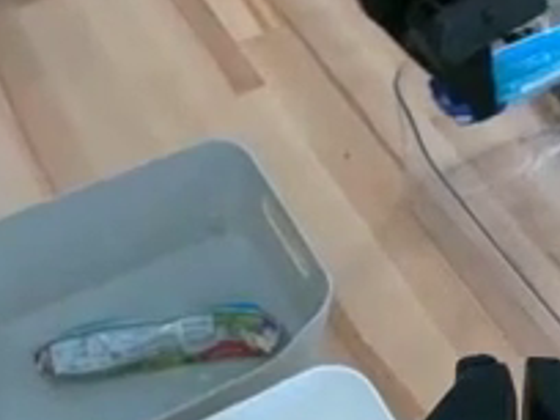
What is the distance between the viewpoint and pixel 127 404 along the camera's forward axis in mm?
513

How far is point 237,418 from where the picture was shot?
435 millimetres

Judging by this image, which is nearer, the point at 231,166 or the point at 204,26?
the point at 231,166

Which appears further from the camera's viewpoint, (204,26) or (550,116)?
(204,26)

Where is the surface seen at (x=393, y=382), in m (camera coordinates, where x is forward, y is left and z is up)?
(0.518, -0.067, -0.101)

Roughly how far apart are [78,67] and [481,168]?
0.31 meters

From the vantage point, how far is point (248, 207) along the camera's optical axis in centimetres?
54.7

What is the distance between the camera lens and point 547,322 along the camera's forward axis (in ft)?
1.75

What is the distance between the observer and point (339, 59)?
2.276ft

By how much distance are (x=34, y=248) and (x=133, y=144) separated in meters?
0.15

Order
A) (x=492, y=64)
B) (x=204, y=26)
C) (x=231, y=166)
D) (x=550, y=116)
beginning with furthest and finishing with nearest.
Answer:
1. (x=204, y=26)
2. (x=550, y=116)
3. (x=231, y=166)
4. (x=492, y=64)

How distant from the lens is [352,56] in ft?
2.28

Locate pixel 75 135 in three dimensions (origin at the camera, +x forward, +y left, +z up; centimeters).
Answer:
(66.0, 13.7, 5.0)

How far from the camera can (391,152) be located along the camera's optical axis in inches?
24.87

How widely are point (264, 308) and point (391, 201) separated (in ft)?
0.40

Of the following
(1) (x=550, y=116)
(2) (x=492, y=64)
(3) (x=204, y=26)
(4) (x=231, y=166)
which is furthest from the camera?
(3) (x=204, y=26)

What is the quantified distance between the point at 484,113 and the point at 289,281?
14.8cm

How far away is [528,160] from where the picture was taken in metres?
0.62

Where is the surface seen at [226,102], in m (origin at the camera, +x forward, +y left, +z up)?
(0.671, 0.035, 0.077)

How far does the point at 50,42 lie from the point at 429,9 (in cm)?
40.6

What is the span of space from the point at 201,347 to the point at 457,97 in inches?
7.77

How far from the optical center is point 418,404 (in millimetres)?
509

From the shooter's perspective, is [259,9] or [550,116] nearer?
[550,116]
